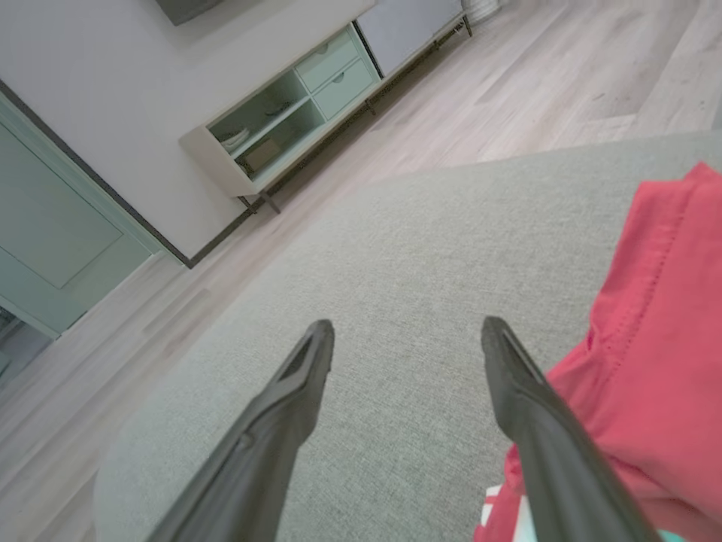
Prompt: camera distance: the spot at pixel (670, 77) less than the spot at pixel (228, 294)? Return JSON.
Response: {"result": true}

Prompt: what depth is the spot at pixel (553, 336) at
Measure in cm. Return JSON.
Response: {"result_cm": 16.6}

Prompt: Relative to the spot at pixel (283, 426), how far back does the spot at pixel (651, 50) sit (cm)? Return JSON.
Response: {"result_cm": 104.0}

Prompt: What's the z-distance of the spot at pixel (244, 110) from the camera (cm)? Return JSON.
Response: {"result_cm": 207.0}

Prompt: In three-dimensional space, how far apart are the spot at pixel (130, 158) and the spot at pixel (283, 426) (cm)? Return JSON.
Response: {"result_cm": 221.6}

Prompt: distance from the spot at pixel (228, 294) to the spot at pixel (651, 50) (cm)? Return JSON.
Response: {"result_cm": 173.6}

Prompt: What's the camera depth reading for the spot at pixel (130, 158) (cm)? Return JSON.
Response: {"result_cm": 192.3}

